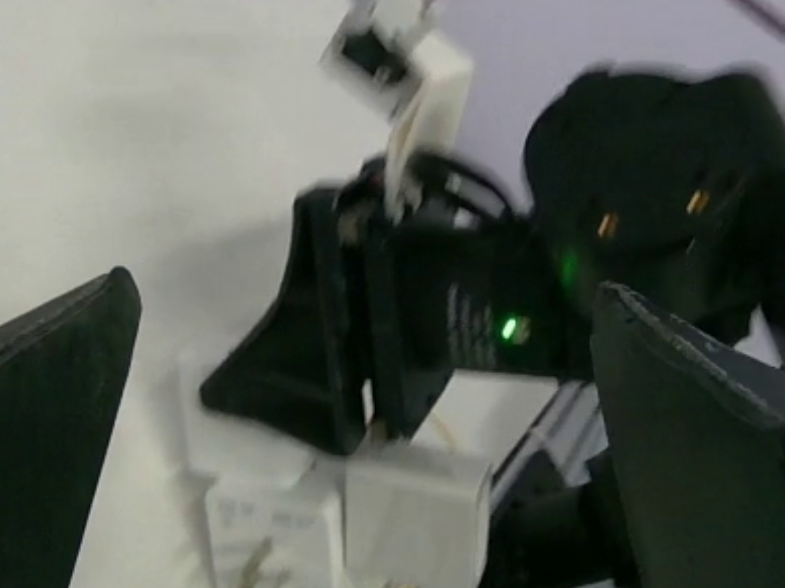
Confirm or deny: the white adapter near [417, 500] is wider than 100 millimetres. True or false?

false

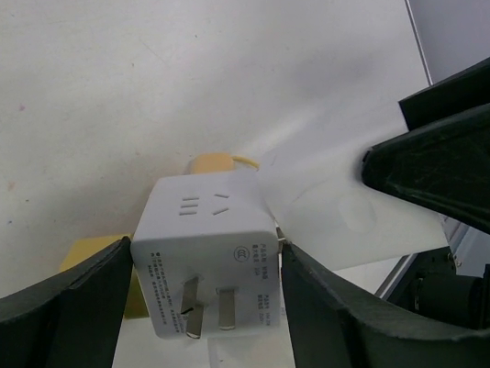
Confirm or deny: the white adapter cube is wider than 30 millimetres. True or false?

true

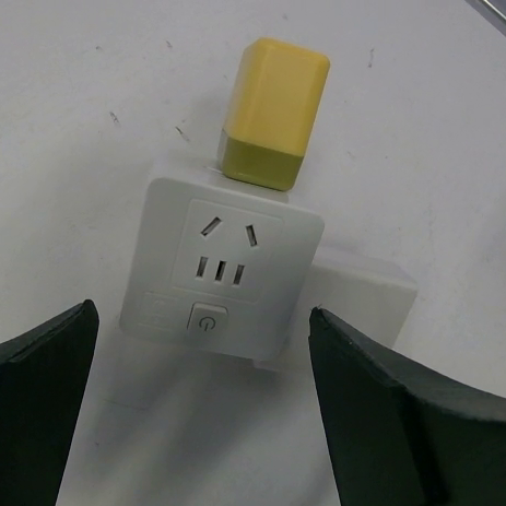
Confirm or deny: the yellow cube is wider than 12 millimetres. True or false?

true

